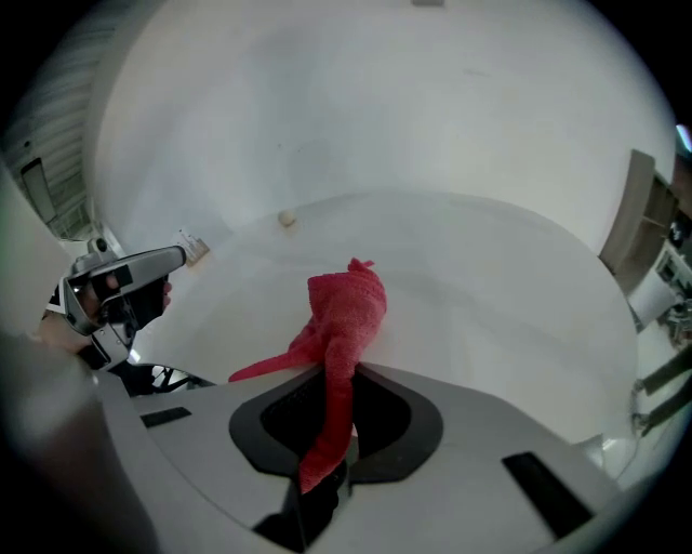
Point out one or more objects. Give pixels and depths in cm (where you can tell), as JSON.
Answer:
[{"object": "white tabletop", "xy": [487, 280]}, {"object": "cloth", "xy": [347, 310], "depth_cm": 10.8}]

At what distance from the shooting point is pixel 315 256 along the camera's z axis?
0.271m

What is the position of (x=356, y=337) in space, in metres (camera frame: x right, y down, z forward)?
(0.006, 0.037, 0.100)

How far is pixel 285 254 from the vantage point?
0.302 metres

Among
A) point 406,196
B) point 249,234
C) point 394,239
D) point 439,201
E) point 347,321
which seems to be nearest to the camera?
point 347,321

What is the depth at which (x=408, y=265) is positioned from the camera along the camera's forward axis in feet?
0.674

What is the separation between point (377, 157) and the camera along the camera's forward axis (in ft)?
1.238

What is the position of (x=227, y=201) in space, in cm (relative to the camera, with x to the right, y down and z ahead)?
(-48.2, -31.1, 54.0)

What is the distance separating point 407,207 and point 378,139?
21.0cm

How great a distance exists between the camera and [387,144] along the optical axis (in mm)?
349

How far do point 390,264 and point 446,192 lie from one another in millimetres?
371

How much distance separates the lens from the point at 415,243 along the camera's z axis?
23.4 centimetres

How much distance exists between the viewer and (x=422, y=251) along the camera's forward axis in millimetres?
218

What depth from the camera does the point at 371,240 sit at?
0.266 meters

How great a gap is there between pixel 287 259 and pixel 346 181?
312mm

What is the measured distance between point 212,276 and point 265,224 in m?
0.242

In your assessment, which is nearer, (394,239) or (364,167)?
(394,239)

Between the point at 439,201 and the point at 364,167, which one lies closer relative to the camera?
the point at 439,201
